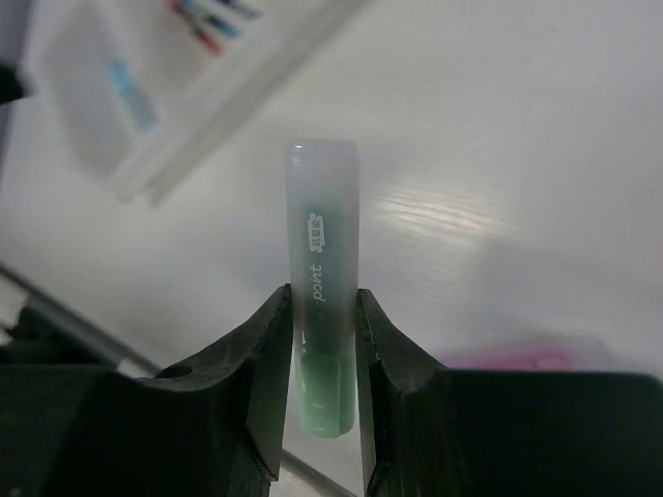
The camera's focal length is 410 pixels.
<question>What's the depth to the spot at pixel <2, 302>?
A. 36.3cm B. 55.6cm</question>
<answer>B</answer>
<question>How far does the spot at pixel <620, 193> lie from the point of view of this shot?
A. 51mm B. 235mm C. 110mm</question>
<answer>B</answer>
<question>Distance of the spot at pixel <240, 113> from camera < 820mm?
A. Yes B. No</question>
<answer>A</answer>
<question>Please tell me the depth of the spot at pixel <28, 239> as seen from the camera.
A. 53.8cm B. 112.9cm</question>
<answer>A</answer>
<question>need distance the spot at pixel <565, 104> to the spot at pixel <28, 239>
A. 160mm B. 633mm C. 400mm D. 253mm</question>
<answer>B</answer>
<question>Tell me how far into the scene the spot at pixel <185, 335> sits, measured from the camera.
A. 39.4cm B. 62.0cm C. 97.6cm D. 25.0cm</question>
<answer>A</answer>
